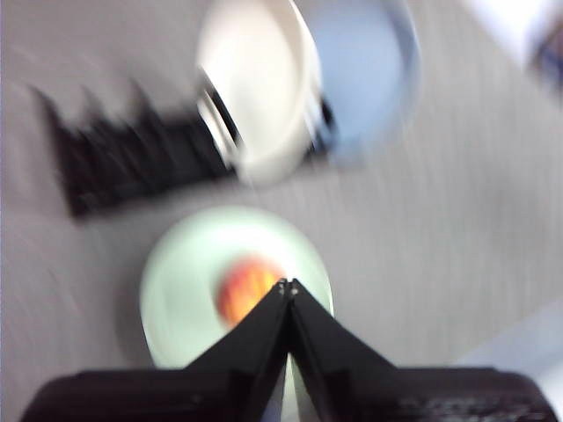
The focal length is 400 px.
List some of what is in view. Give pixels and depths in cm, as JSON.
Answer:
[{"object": "green plate", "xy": [180, 285], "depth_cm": 42.4}, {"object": "apple", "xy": [246, 288], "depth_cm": 37.2}]

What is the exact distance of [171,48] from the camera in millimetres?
623

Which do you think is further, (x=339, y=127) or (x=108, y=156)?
(x=339, y=127)

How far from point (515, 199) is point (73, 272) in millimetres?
616

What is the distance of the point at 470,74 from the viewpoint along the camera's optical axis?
0.771 meters

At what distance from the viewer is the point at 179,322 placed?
1.314 ft

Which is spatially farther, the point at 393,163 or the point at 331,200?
the point at 393,163

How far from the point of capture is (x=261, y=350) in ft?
0.282

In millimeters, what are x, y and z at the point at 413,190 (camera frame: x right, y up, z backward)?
(182, 31, -582)

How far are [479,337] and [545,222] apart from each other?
0.247 meters

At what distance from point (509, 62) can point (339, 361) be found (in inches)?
36.49

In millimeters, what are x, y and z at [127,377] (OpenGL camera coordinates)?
(-23, -23, -56)

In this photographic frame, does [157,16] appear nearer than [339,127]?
No

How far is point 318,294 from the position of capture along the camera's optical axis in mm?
444

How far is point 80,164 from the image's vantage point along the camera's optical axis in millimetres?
453

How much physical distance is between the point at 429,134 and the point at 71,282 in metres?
0.553

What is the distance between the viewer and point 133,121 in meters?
0.516

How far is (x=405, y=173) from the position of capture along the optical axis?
1.960 ft
